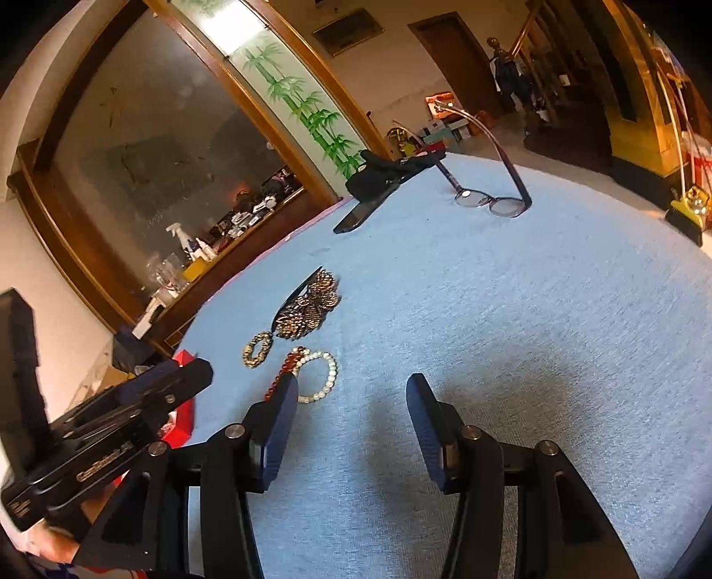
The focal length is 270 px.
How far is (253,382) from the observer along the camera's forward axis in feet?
1.022

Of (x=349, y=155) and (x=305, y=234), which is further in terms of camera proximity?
(x=349, y=155)

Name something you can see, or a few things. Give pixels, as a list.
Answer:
- pearl bracelet (323, 377)

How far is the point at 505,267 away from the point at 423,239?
5.13 inches

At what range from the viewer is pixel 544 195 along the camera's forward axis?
230mm

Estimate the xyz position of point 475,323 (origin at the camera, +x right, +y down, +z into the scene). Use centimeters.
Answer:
(9.2, 1.2, 18.7)

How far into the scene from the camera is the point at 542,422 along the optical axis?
0.357ft

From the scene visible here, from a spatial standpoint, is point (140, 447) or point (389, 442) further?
point (389, 442)

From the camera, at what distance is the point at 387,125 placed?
3367 millimetres

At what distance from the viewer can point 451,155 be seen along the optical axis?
19.98 inches

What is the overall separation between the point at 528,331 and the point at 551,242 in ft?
0.319

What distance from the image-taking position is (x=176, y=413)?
316 mm

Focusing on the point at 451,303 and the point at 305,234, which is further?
the point at 305,234

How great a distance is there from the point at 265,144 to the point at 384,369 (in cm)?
98.0

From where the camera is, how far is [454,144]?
316.3 centimetres

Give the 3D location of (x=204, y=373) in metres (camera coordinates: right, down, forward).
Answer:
(-0.093, 0.041, 0.153)

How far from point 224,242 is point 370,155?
27.47 inches

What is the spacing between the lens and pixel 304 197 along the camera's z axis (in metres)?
0.853
